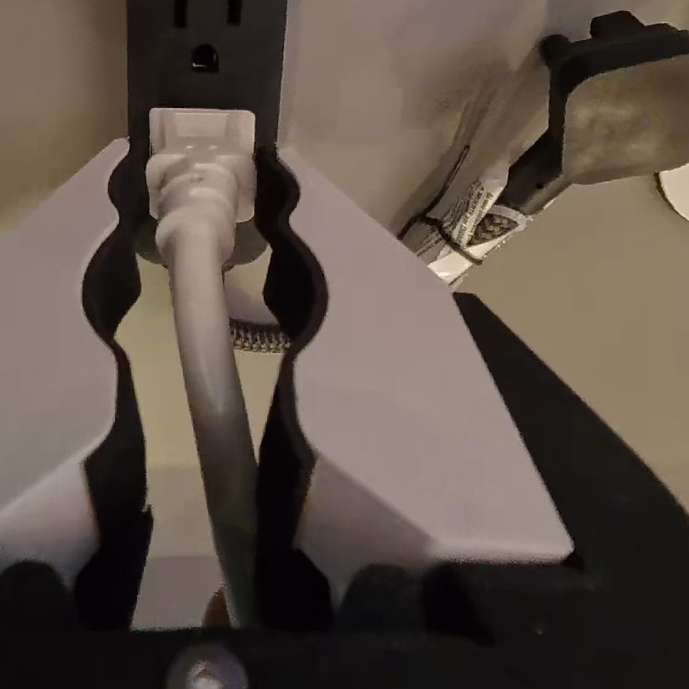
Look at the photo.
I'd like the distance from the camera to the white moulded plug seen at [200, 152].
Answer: I'd estimate 12.6 centimeters.
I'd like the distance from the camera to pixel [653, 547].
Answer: I'd estimate 7.5 centimeters.
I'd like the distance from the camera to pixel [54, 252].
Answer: I'd estimate 9.2 centimeters.
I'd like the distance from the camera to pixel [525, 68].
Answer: I'd estimate 19.9 centimeters.
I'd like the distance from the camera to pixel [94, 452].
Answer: I'd estimate 7.0 centimeters.
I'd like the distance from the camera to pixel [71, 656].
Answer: I'd estimate 5.3 centimeters.
